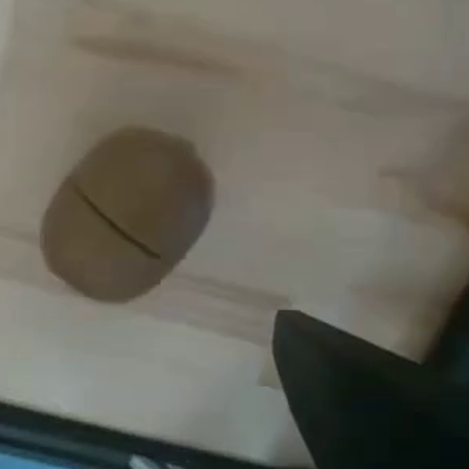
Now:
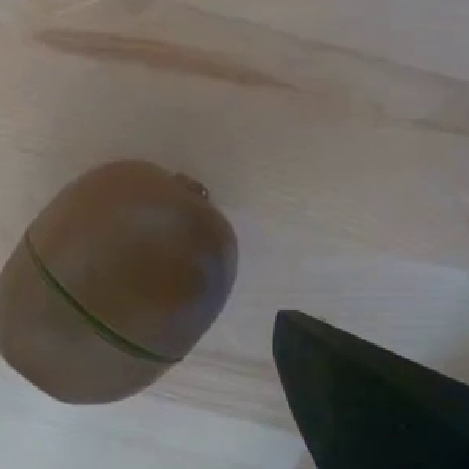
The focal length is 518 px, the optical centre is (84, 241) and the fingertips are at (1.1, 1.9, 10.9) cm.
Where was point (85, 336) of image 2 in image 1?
[115, 241]
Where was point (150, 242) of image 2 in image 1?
[159, 176]
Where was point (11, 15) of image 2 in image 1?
[57, 26]
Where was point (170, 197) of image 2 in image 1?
[171, 147]
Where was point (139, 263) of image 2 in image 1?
[152, 190]
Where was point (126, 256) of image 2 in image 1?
[144, 186]
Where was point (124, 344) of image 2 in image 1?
[141, 246]
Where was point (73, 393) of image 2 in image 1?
[103, 292]
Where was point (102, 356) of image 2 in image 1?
[125, 256]
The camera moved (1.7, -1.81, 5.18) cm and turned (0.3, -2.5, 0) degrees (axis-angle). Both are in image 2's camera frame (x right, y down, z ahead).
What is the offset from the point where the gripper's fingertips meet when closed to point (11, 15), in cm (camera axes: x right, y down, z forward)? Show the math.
Match in image 1: (57, 26)
Lens distortion: small
With the camera's turn undone = (57, 26) rotated by (-0.3, 2.5, 0) degrees = (80, 29)
Shift in x = 80 − 11 = 69 px
Pixels from centre = 80 − 84 = -4 px
Depth = (focal length × move right − pixels from centre × move ahead) ÷ shift = (518 × 1.7 − (-4) × 5.18) ÷ 69 = (880.6 − (-20.72)) ÷ 69 = 901.32 ÷ 69 = 13.1 cm
Right of the camera = (x − centre x) × depth ÷ focal length = (11 − 84) × 13.1 ÷ 518 = -1.8 cm
Down from the camera = (y − centre y) × depth ÷ focal length = (15 − 241) × 13.1 ÷ 518 = -5.7 cm
From the fingertips = (right, down, depth) − fingertips = (-1.8, -5.7, 13.1) − (1.1, 1.9, 10.9) = (-2.9, -7.6, 2.2) cm
Between the fingers? no
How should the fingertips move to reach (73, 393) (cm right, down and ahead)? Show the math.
Match in image 1: (103, 292)
Lens distortion: small
With the camera's turn undone = (103, 292) rotated by (-0.3, 2.5, 0) degrees = (126, 295)
Shift in y = 295 − 393 = -98 px
Pixels from centre = 295 − 241 = 54 px
Depth = (focal length × move down − pixels from centre × move ahead) ÷ shift = (518 × (-1.81) − 54 × 5.18) ÷ (-98) = (-937.58 − 279.72) ÷ (-98) = -1217.3 ÷ (-98) = 12.4 cm
Right of the camera = (x − centre x) × depth ÷ focal length = (73 − 84) × 12.4 ÷ 518 = -0.3 cm
Down from the camera = (y − centre y) × depth ÷ focal length = (393 − 241) × 12.4 ÷ 518 = 3.6 cm
From the fingertips = (right, down, depth) − fingertips = (-0.3, 3.6, 12.4) − (1.1, 1.9, 10.9) = (-1.4, 1.7, 1.5) cm
Between the fingers? no
